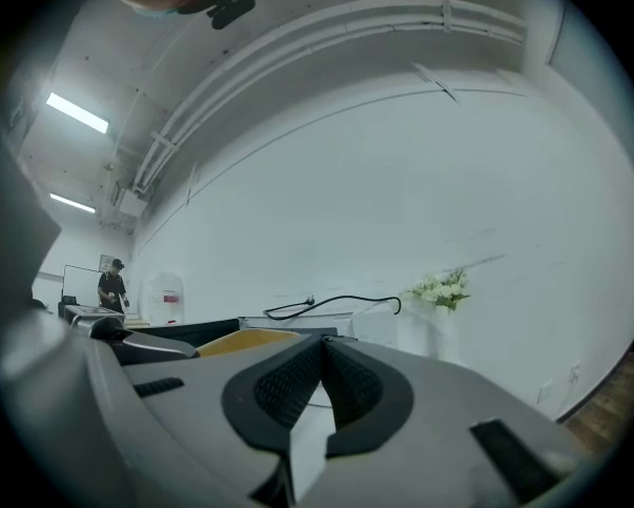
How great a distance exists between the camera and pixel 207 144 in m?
1.842

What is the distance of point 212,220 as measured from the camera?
1.257m

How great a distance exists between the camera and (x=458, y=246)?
529mm

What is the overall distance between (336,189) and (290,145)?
1.955 feet

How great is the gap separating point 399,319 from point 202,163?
2658 mm

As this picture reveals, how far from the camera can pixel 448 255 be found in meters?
0.544

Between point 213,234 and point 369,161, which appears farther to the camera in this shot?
point 213,234

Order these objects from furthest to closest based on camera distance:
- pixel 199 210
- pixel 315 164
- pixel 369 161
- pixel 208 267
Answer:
pixel 199 210
pixel 208 267
pixel 315 164
pixel 369 161

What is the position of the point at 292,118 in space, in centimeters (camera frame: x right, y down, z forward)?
(-21.7, -117.8, 112.6)

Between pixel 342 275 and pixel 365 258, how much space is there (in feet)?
0.423

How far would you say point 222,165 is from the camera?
1.420 metres

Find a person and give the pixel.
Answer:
[113, 285]

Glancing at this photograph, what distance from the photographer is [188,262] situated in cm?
133.4

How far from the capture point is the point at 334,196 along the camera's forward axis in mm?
808

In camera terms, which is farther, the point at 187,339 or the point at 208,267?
the point at 208,267

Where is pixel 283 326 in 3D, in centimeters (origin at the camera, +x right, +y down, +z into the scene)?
(-9.2, 19.7, 40.5)

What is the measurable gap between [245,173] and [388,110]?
3.853 feet

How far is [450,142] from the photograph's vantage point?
23.36 inches
